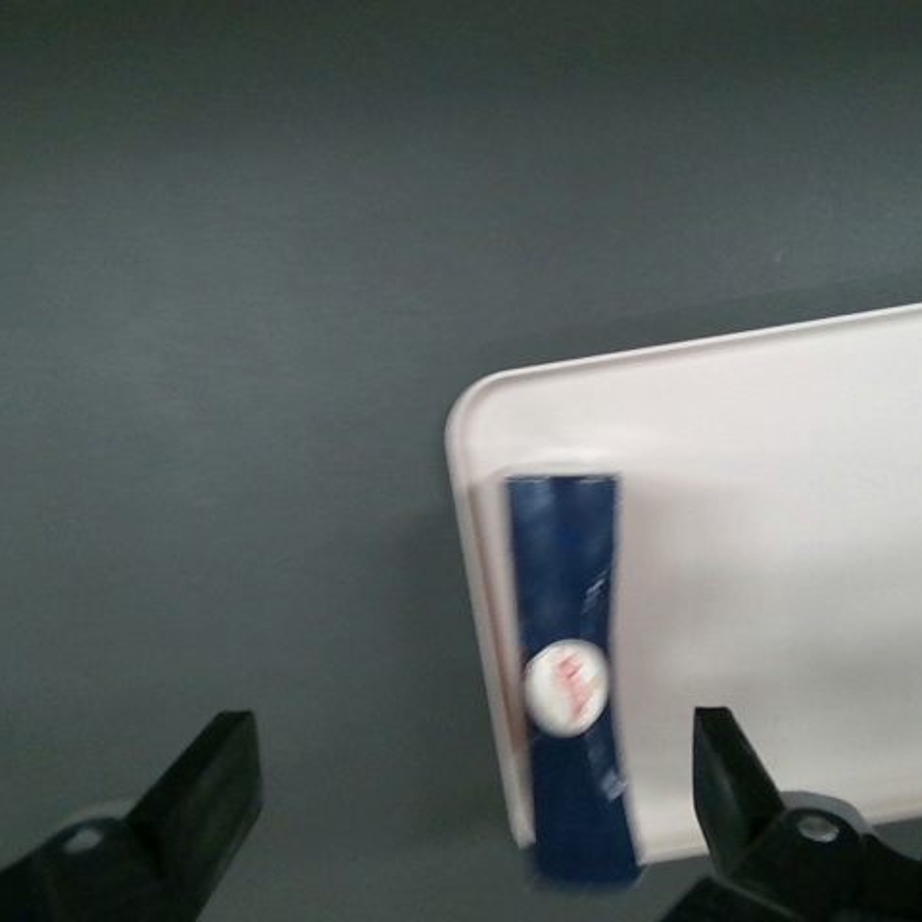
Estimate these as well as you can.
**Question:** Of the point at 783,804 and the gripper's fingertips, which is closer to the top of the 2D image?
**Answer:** The gripper's fingertips are closer to the top edge than the point at 783,804.

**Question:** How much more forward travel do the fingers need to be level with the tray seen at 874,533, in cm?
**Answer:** About 21.3 cm along the axis.

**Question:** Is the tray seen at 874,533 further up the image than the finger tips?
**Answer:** Yep.

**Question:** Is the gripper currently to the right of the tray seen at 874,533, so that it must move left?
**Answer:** nope

